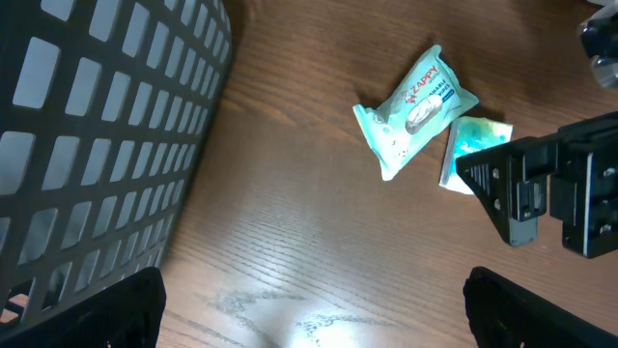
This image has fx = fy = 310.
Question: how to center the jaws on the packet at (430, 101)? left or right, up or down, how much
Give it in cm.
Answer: right by 11.2cm, up by 0.4cm

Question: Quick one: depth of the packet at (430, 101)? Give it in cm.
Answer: approximately 29.8cm

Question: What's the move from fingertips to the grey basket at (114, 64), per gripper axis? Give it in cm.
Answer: left by 9.9cm, up by 5.3cm, forward by 9.5cm

